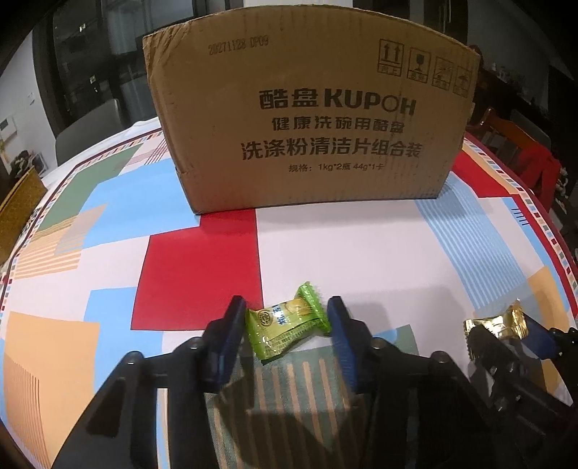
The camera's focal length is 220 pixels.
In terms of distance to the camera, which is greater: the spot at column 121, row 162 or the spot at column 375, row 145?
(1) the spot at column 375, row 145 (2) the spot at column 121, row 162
2
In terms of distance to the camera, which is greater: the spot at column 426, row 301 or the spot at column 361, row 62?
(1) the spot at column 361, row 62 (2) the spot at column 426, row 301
2
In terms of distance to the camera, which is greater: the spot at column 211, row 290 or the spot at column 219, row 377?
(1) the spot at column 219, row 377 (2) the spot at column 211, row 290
2
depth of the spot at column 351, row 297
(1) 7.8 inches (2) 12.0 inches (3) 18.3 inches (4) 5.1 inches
4
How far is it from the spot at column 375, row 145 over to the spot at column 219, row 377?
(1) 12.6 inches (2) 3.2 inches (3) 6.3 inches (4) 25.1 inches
3
